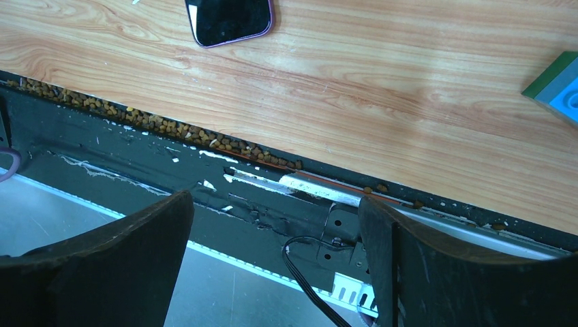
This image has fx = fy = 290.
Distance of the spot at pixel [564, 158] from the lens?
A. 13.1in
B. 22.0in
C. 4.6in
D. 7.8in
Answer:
D. 7.8in
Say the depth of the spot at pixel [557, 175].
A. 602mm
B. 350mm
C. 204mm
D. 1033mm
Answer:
C. 204mm
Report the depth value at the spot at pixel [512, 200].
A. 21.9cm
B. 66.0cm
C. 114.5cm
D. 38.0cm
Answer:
A. 21.9cm
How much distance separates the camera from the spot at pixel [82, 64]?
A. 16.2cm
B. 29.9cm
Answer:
B. 29.9cm
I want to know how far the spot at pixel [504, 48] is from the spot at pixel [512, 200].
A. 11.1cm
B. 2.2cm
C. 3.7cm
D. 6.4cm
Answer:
A. 11.1cm
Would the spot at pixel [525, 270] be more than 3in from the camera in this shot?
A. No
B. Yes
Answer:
A. No
